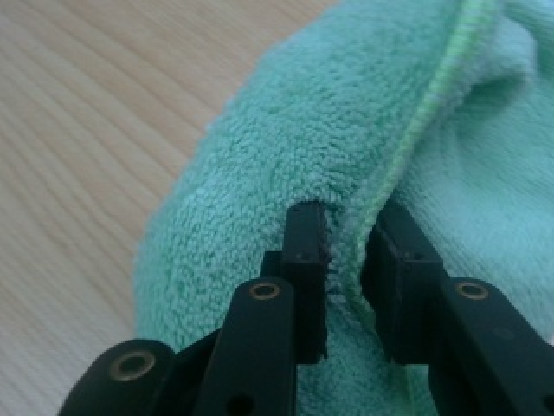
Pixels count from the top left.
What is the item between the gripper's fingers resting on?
It is resting on a light surface with a wood-grain pattern.

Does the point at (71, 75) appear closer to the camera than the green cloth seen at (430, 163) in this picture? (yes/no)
No

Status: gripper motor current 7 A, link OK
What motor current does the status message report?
The status message reports a gripper motor current of 7 A.

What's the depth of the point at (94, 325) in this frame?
0.128 meters

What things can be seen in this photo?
A green cloth, a black gripper and a wood-grain surface are in view.

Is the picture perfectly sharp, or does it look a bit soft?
It looks a bit soft and slightly blurry.

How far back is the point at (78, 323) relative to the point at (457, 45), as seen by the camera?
0.038 meters

